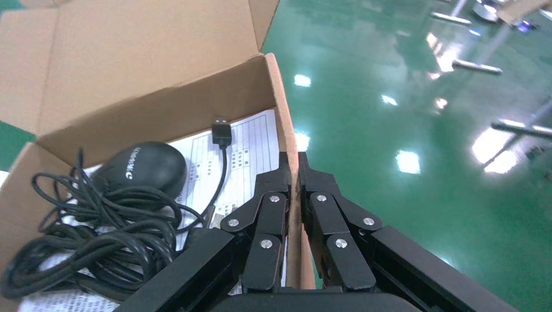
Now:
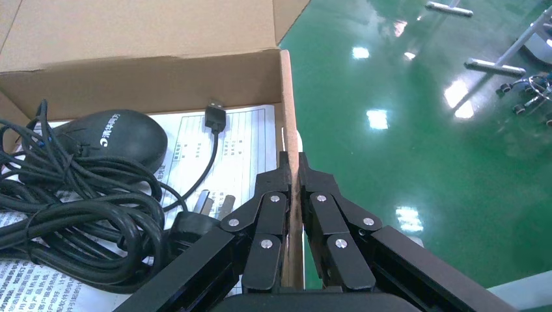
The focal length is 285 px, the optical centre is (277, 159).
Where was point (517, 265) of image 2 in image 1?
out of view
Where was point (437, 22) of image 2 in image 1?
[464, 79]
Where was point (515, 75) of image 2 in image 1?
[547, 136]
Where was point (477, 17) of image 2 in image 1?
[506, 74]
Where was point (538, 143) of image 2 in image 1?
out of view
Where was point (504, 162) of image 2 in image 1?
[537, 231]
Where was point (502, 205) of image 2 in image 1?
[535, 280]
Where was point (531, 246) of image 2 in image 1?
out of view
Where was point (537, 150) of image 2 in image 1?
out of view
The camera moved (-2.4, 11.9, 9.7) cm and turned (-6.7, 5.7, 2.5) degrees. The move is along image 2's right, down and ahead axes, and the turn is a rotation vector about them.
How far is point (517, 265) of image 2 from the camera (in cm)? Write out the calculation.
Same point in image 1: out of view, so can't triangulate
Depth by eye ≈ 115.8 cm
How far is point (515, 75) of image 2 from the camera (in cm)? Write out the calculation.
Same point in image 1: (547, 136)
Lens distortion: small
With the camera's turn undone = (547, 136) rotated by (6.7, -5.7, -2.5) degrees = (500, 95)
Shift in y = 95 - 75 = 20 px
Pixels from centre = 95 - 159 = -64 px
Depth = (focal length * move down - pixels from centre * move ahead) / shift = (285 * 11.9 - (-64) * 9.7) / 20 = (3391.5 - (-620.8)) / 20 = 4012.3 / 20 = 200.6 cm
